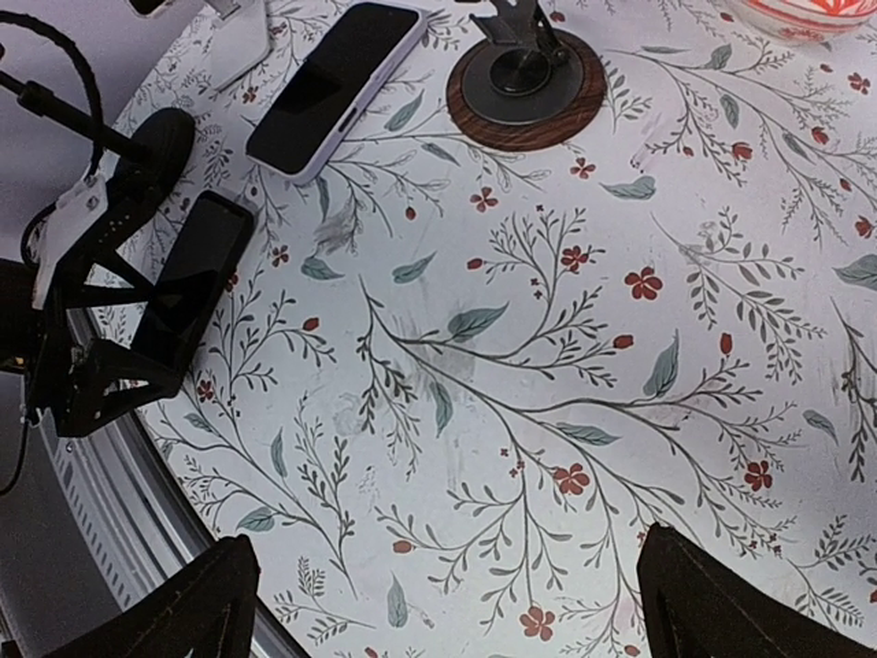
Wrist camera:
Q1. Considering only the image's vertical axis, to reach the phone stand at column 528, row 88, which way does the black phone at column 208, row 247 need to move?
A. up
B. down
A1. A

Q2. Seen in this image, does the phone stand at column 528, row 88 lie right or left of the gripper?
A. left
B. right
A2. B

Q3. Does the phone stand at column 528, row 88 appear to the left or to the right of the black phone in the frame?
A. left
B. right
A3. B

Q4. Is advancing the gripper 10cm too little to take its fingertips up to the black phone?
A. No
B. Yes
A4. B

